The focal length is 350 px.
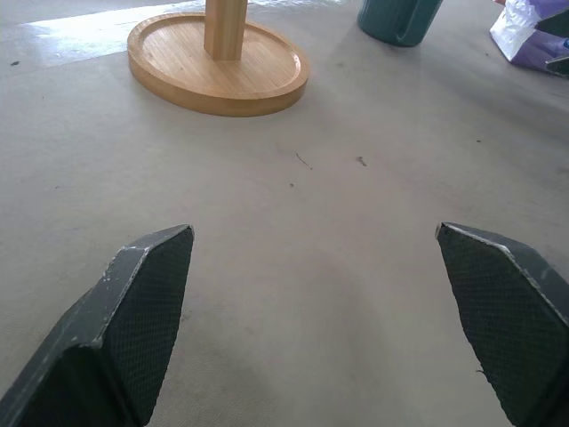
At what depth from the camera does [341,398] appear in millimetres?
111

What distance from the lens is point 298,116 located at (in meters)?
0.222

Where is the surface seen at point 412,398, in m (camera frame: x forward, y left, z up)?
(0.114, -0.042, -0.060)

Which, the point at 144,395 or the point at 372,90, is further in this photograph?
the point at 372,90

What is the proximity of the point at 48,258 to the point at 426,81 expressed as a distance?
1.000 ft

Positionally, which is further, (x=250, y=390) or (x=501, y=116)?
(x=501, y=116)

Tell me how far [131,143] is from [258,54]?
0.126 m

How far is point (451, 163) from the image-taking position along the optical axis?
0.223 meters

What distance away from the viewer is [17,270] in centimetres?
11.5

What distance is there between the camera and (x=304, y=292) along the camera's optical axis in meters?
0.134

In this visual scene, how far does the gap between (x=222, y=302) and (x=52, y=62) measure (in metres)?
0.183

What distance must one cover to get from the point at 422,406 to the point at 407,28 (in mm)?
323

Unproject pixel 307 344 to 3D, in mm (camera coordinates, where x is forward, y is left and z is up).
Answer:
(120, -8, -44)

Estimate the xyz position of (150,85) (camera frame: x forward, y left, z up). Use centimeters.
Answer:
(20.2, 7.8, 7.5)

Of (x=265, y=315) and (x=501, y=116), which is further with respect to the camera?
(x=501, y=116)

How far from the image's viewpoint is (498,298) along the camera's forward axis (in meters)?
0.074

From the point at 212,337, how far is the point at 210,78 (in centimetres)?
15.7

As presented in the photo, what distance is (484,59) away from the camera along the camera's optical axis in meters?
0.381

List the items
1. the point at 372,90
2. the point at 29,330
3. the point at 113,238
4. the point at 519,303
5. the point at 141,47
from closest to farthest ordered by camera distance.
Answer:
1. the point at 519,303
2. the point at 29,330
3. the point at 113,238
4. the point at 141,47
5. the point at 372,90

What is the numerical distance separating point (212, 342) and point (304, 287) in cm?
4.0

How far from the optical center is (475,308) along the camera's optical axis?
0.083 m

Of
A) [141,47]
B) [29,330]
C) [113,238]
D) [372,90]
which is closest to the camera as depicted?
[29,330]

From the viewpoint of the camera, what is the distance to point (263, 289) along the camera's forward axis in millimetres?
131
